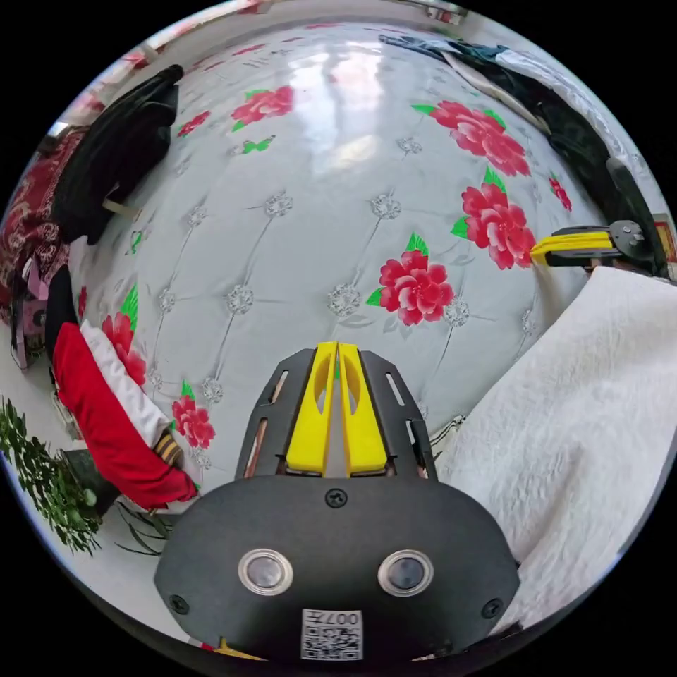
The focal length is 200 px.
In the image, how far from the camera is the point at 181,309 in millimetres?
248

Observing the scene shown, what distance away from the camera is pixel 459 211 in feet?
0.737

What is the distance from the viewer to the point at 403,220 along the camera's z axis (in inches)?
9.04

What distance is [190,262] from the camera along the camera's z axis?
0.787 feet

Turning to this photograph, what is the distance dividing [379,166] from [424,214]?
102 millimetres

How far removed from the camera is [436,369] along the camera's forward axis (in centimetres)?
24.2

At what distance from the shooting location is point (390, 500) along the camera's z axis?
0.045m

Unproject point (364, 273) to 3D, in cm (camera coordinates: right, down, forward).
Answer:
(3.1, -8.8, 23.8)

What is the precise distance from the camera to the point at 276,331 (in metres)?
0.247

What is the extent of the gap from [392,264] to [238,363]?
244 millimetres

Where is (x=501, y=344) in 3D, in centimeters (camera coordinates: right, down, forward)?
(23.9, 0.0, 23.8)

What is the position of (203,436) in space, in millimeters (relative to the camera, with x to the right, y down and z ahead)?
(-232, 157, 267)

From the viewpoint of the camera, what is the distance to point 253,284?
0.795 feet

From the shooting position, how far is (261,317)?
0.246 m

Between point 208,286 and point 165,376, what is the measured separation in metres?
0.179

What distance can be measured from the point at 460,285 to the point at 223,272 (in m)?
0.329

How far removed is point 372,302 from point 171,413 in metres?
0.391

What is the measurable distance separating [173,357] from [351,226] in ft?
1.106
